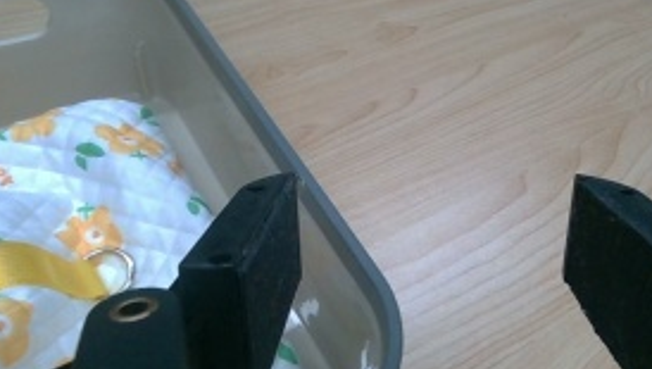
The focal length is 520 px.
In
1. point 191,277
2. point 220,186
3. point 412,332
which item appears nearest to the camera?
point 191,277

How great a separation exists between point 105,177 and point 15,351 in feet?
0.289

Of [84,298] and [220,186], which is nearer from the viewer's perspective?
[84,298]

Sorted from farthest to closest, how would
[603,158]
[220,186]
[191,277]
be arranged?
[603,158], [220,186], [191,277]

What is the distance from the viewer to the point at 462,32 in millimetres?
405

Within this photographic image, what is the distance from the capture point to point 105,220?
0.791ft

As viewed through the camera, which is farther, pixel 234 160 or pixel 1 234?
pixel 234 160

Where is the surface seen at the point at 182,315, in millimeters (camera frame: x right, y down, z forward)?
(-18, 17, 68)

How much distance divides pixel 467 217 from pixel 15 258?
21.2cm

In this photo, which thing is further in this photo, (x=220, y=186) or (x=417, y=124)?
(x=417, y=124)

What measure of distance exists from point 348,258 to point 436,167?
0.157 metres

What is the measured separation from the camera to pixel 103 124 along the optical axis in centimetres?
25.9

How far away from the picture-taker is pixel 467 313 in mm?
251

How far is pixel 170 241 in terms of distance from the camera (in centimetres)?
23.4

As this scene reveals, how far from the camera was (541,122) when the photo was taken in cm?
34.2

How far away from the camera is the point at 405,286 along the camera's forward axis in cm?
25.9

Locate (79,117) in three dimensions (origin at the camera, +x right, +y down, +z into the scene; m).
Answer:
(-0.115, -0.032, 0.258)

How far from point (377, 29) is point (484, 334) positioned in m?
0.252

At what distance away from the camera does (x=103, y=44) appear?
0.989 ft

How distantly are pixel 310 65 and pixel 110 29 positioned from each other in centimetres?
12.8

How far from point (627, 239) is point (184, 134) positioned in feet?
0.897

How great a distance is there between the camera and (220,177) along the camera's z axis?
0.289 metres

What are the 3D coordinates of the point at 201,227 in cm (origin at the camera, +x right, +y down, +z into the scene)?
(-5.5, 1.9, 23.8)
